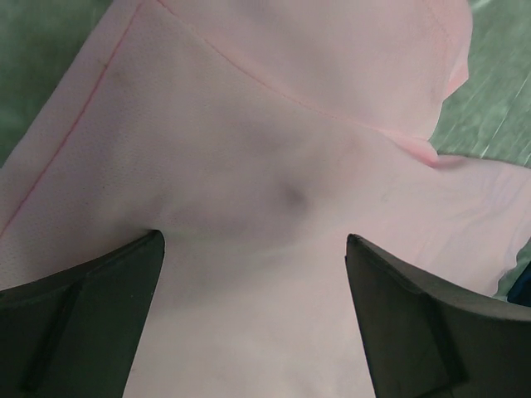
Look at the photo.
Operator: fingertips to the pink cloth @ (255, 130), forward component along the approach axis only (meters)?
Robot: 0.040
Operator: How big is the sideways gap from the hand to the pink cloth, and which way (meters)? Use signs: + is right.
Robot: 0.001
